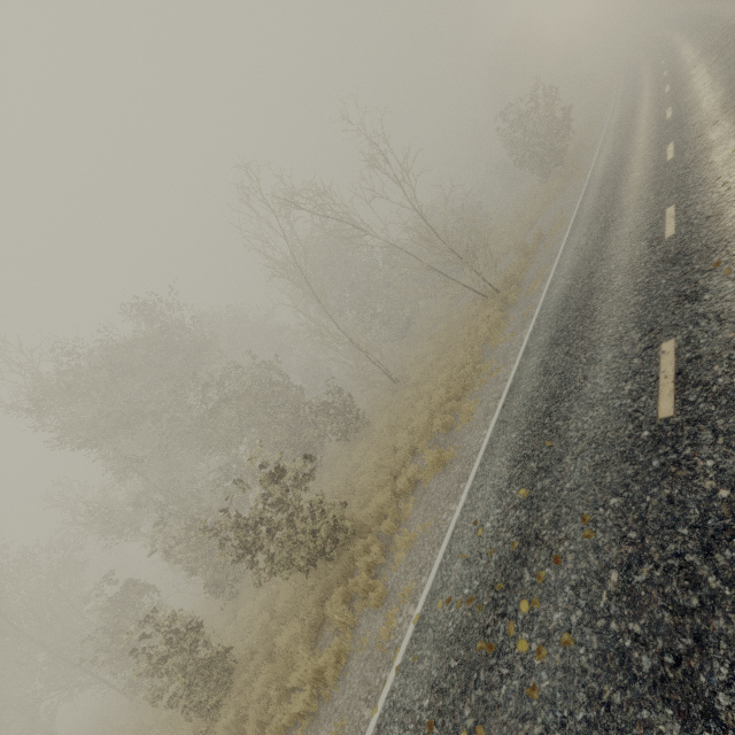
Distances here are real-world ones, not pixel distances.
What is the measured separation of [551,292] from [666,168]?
14.1 ft

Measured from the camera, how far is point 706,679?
2.61m

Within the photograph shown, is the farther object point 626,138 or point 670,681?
point 626,138

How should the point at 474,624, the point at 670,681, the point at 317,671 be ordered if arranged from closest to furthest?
the point at 670,681 < the point at 474,624 < the point at 317,671

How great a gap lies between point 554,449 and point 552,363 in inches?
102

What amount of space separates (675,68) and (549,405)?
23017 mm

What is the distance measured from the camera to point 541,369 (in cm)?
795

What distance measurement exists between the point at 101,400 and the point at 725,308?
21136mm

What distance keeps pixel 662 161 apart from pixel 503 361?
24.4ft

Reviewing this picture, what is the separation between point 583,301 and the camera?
8.50 meters

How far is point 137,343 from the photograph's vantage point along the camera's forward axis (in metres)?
19.2

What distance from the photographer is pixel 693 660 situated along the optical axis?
2738mm

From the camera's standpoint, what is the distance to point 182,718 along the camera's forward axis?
1050cm

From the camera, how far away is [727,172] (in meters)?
7.28

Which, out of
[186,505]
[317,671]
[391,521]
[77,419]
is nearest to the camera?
[317,671]

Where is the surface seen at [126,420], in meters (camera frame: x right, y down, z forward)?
(-10.45, 2.32, 15.96)

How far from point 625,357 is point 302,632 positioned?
28.9 feet

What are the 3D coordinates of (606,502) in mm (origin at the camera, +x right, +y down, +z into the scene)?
(2784, 1569, 4273)

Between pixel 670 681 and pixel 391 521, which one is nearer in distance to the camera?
pixel 670 681

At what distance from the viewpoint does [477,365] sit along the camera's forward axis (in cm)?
1166

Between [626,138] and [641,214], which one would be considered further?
[626,138]
